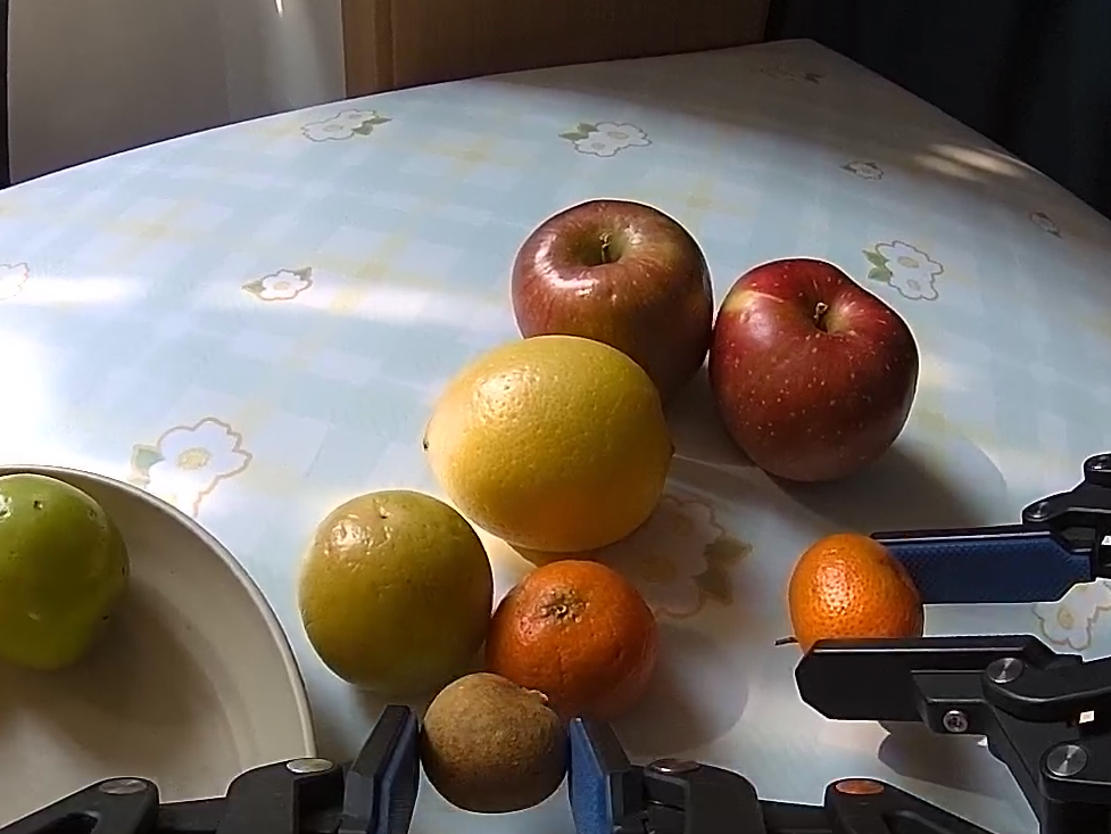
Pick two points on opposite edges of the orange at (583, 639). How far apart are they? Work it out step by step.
Real size ≈ 3.7 cm
Edges: (509, 593), (648, 680)
Apparent size = √((648 - 509)² + (680 - 593)²) = 164 px
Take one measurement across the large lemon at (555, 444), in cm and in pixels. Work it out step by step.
Real size ≈ 5.8 cm
Edges: (435, 475), (662, 418)
Apparent size = √((662 - 435)² + (475 - 418)²) = 234 px
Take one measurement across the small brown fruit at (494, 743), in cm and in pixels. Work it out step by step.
Real size ≈ 2.5 cm
Edges: (494, 675), (494, 811)
Apparent size = 811 - 675 = 136 px
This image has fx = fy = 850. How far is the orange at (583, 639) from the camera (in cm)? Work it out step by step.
Distance = focal length · real size / apparent size = 850 · 3.7 / 164 = 19.2 cm
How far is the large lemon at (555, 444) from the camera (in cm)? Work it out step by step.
Distance = focal length · real size / apparent size = 850 · 5.8 / 234 = 21.1 cm
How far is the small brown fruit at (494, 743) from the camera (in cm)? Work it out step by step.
Distance = focal length · real size / apparent size = 850 · 2.5 / 136 = 15.6 cm
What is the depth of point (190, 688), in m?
0.197
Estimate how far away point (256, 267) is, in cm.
31.8
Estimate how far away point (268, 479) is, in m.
0.249
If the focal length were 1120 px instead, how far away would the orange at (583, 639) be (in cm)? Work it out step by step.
Distance = focal length · real size / apparent size = 1120 · 3.7 / 164 = 25.3 cm
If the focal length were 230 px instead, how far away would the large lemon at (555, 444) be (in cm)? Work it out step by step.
Distance = focal length · real size / apparent size = 230 · 5.8 / 234 = 5.7 cm
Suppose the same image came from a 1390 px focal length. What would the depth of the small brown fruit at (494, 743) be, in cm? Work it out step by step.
Distance = focal length · real size / apparent size = 1390 · 2.5 / 136 = 25.6 cm
